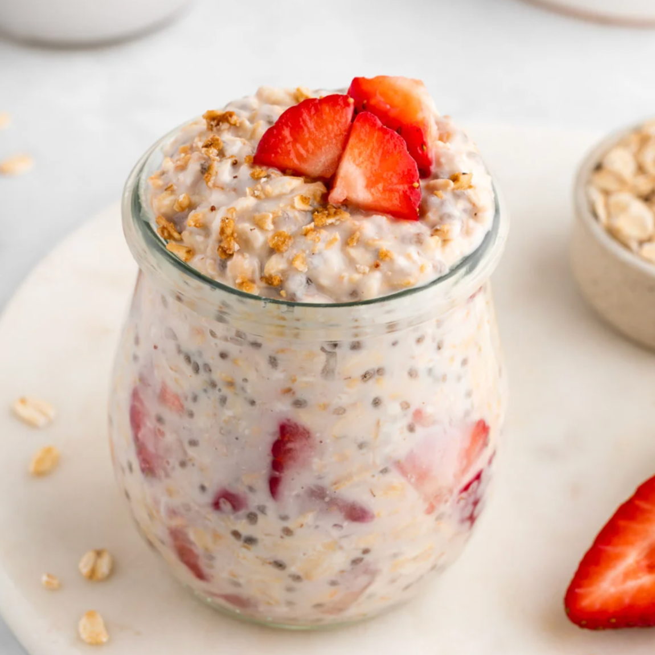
The halved strawberry seen at (377,171) — depth, in cm? A rough figure will do.
24 centimetres.

How wide does the halved strawberry seen at (377,171) measure, in cm? A rough figure will do.
2 centimetres.

How long is the clear glass jar rim, measured along its longest visible side, in cm? A rough figure will do.
6 centimetres.

